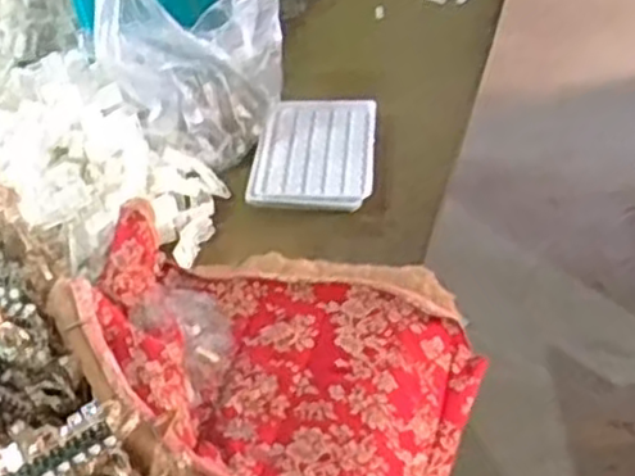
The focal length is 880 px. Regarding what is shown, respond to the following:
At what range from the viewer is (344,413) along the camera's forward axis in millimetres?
571

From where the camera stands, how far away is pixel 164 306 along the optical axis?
609 mm

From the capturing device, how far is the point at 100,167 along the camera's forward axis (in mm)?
708

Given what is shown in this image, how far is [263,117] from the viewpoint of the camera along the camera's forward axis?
769 mm

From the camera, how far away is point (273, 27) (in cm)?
76.2

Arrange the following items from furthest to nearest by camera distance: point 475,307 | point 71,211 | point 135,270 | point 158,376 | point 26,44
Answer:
point 475,307 → point 26,44 → point 71,211 → point 135,270 → point 158,376

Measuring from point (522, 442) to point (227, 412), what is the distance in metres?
0.878

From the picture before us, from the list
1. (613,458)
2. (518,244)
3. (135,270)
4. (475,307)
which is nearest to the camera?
(135,270)

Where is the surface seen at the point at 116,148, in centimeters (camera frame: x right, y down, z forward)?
(-16.5, -7.4, 71.6)

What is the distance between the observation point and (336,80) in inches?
35.69

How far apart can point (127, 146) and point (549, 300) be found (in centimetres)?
105.5

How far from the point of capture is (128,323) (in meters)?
0.576

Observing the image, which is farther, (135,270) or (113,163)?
(113,163)

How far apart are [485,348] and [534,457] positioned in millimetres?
219

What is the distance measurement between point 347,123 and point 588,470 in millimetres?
794

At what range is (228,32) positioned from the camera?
72.4 cm

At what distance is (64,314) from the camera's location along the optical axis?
55.7 centimetres

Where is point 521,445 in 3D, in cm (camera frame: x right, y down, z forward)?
(30.5, 31.2, 134.4)

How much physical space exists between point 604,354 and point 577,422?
17.8 centimetres

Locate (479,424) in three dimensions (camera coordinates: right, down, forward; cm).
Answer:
(24.3, 28.1, 134.9)

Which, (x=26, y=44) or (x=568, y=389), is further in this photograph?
(x=568, y=389)

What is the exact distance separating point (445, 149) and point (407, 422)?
26.8 cm

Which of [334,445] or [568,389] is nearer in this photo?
[334,445]
